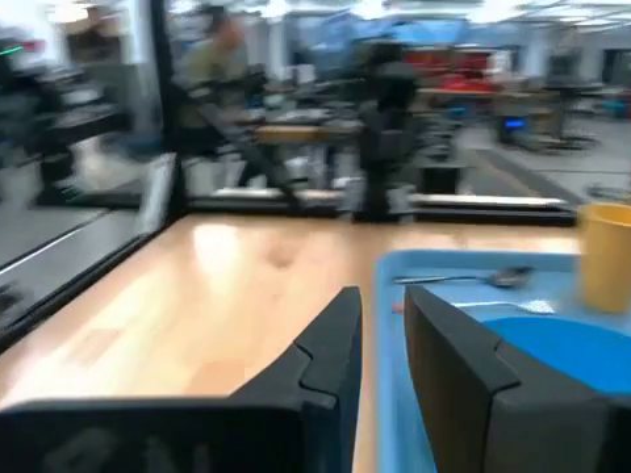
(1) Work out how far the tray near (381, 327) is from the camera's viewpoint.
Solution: 39.0 centimetres.
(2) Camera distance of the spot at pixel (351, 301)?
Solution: 9.4 centimetres.
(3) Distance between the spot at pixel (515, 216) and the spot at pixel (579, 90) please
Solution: 487.6 centimetres.
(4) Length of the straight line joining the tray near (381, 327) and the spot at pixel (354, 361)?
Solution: 32.5 centimetres.
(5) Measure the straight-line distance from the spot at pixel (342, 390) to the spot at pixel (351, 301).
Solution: 3.5 centimetres.
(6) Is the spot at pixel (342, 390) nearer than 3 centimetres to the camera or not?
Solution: No.
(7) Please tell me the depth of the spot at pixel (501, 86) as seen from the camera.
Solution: 466.0 centimetres.
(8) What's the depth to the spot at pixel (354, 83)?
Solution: 58.8 centimetres.
